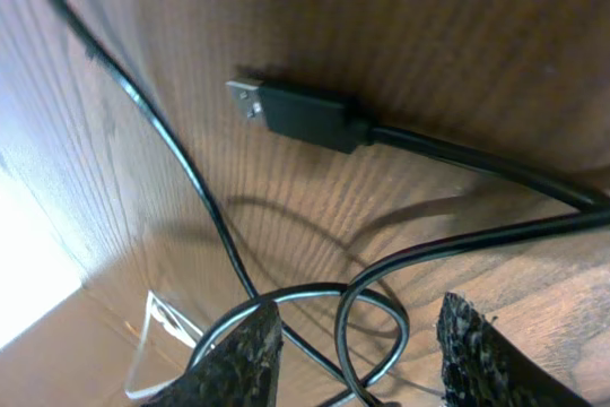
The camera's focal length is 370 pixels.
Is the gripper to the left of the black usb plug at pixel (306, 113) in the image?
no
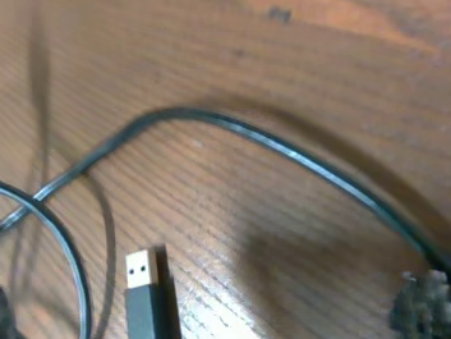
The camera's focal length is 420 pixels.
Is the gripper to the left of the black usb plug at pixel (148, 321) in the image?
no
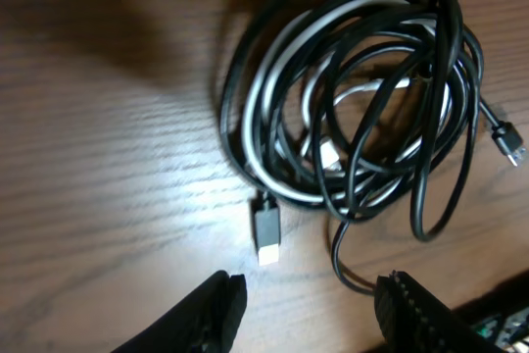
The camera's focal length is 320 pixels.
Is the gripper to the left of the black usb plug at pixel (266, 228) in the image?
no
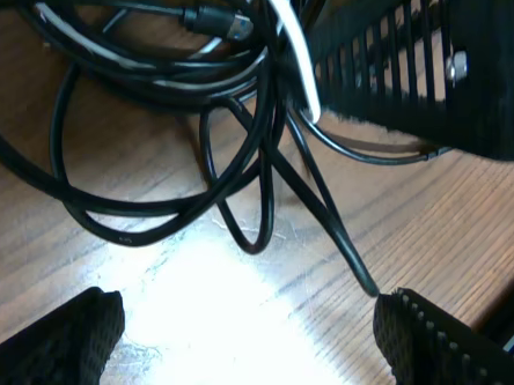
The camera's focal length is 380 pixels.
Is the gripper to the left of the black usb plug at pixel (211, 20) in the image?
no
